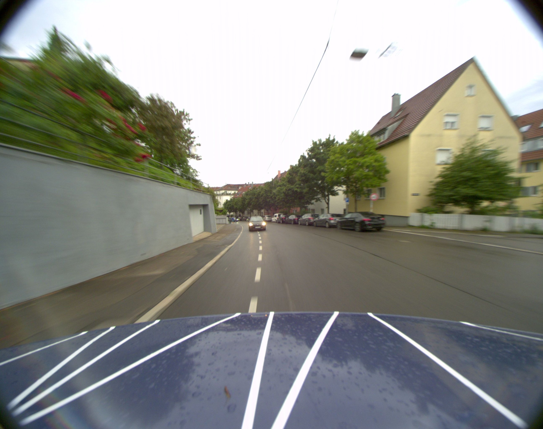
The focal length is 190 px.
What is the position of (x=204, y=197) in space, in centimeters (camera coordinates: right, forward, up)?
(-516, 1436, 147)

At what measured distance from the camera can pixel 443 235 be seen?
11.4 m

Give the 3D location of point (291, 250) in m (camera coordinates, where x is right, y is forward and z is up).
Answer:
(0.87, 8.58, -1.52)

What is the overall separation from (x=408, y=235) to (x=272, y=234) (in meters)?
9.07

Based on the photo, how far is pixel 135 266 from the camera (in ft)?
19.7

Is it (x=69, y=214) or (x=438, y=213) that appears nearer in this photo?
(x=69, y=214)

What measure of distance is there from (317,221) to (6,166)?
19381 mm

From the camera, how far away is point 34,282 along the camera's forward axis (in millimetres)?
3473

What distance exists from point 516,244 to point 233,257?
41.3 feet

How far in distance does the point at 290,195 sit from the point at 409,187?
65.4 ft

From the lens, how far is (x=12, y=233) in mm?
3271

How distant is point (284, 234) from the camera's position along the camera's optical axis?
14.8 metres

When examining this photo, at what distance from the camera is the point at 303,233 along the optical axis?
14.9 metres

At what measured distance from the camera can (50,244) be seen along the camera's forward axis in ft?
12.5

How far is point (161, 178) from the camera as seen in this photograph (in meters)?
8.66

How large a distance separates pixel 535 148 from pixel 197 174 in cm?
3737

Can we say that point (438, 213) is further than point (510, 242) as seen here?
Yes

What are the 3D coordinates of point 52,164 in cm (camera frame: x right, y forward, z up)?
(-457, 396, 107)

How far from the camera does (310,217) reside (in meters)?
22.8

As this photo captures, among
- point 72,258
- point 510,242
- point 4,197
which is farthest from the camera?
point 510,242

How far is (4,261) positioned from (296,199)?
34159mm

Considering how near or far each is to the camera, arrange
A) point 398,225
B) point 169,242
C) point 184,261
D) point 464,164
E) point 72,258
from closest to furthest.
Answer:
point 72,258
point 184,261
point 169,242
point 464,164
point 398,225

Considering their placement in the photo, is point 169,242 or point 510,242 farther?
point 510,242
